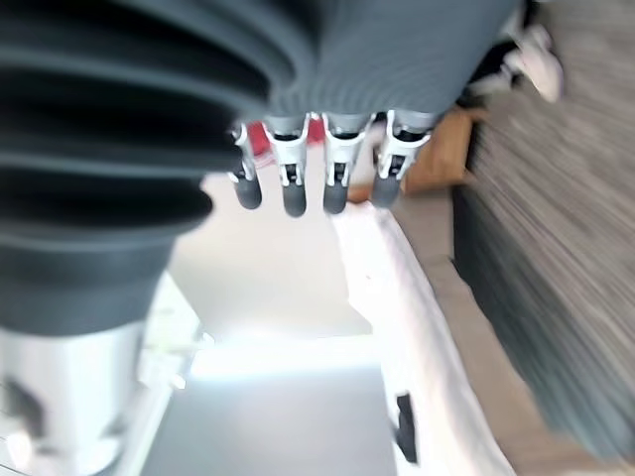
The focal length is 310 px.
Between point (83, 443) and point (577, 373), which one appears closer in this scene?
point (83, 443)

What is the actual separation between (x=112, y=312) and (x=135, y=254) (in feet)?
0.055

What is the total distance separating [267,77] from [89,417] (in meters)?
0.097

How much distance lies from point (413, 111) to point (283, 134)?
5.3cm

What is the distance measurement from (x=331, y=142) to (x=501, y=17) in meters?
0.072

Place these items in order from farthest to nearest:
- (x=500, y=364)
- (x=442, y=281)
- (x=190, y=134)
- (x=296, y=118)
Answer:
(x=442, y=281) → (x=500, y=364) → (x=296, y=118) → (x=190, y=134)

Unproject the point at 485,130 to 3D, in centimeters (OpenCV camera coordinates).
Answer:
(71.2, -47.8, 122.3)

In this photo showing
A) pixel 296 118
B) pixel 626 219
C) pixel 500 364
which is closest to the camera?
pixel 296 118

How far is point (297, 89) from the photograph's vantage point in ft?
0.237

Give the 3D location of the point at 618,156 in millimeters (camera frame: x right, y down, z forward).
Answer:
(700, -215, 686)

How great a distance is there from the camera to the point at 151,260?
0.075m

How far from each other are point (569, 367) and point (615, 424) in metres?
0.177

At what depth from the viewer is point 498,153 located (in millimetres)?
1157

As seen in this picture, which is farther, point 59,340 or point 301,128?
point 301,128

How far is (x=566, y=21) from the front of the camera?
778 millimetres

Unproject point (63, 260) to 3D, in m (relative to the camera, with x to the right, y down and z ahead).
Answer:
(-0.049, 0.001, 0.064)

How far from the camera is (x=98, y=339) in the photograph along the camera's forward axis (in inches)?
3.03

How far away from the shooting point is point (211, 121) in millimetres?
64

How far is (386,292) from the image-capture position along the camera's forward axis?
1173 mm

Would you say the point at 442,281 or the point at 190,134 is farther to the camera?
the point at 442,281

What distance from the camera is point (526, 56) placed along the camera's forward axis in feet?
2.961

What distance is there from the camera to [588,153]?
76.8 centimetres

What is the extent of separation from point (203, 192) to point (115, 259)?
0.024 meters
